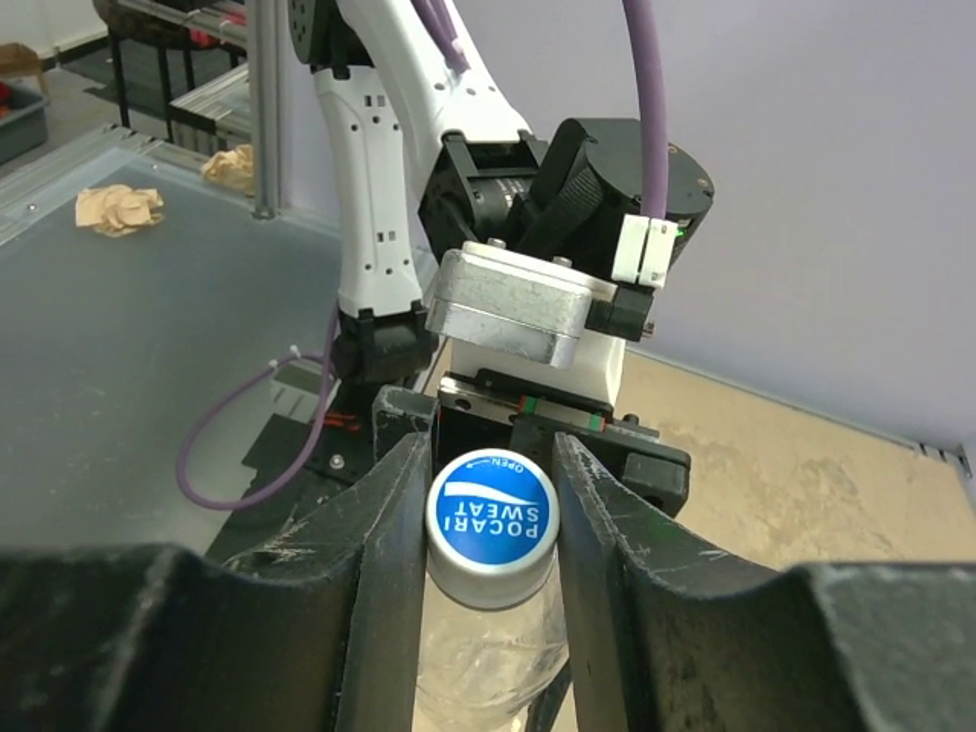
With the gripper opened to 50 millimetres, will the white cap fit between the fingers?
A. No B. Yes
B
What's the range from the camera to the white cap?
A. 474 millimetres B. 930 millimetres C. 242 millimetres D. 123 millimetres
D
Where along the depth axis is the bottle, counting from the camera?
A. 268 millimetres B. 124 millimetres
B
